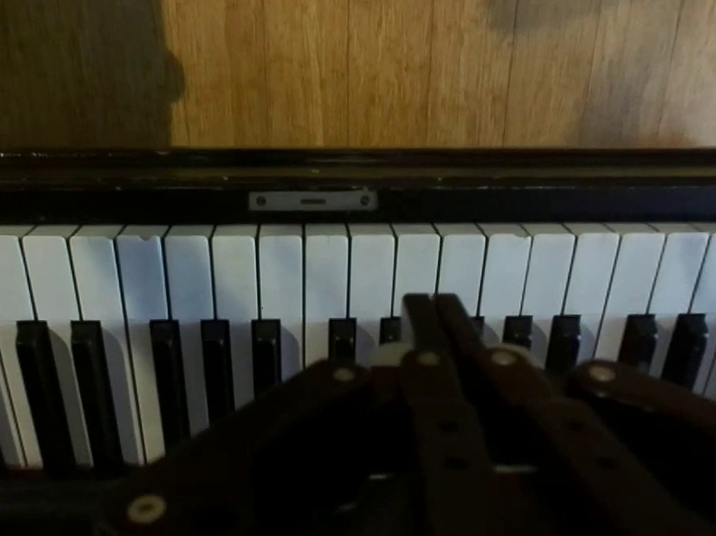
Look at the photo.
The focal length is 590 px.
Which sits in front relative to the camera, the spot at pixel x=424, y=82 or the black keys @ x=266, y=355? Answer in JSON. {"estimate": "black keys @ x=266, y=355"}
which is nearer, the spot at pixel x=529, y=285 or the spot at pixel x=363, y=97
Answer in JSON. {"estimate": "spot at pixel x=529, y=285"}
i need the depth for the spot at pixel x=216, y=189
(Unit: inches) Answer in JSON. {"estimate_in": 12.1}
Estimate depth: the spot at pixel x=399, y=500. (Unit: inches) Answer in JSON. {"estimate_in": 3.5}
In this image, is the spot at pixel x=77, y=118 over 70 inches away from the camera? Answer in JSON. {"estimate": false}
